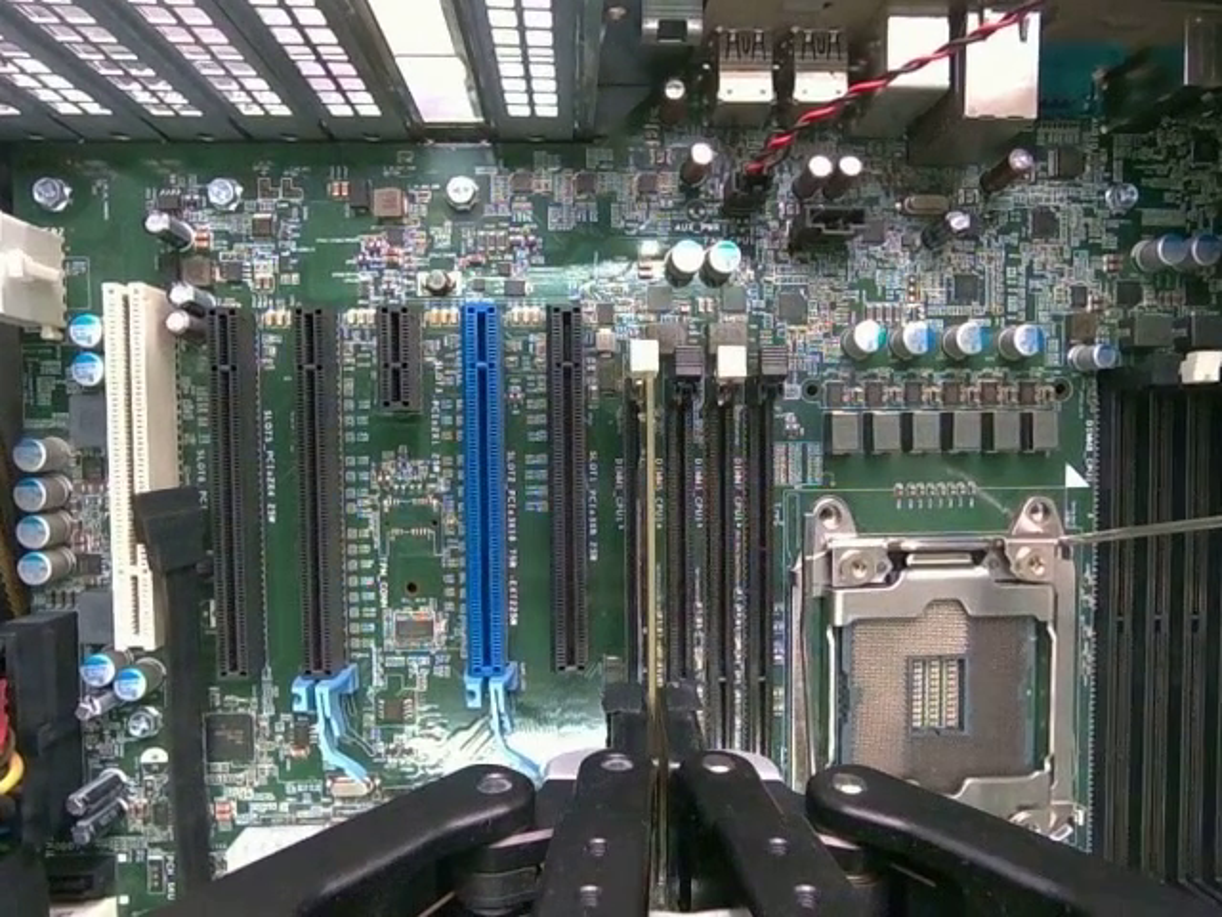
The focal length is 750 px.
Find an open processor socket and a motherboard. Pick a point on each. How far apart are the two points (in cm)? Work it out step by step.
Open processor socket: at (936, 660), depth: about 19.4 cm
Motherboard: at (411, 518), depth: about 19.0 cm
Difference across the image: about 14.0 cm
Depth difference = 19.4 - 19.0 = 0.4 cm
Distance = sqrt(difference across the image^2 + depth difference^2) = sqrt(14.0^2 + 0.4^2) = 14.0 cm
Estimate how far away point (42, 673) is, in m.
0.174
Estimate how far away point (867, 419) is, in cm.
19.0
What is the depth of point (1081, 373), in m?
0.196
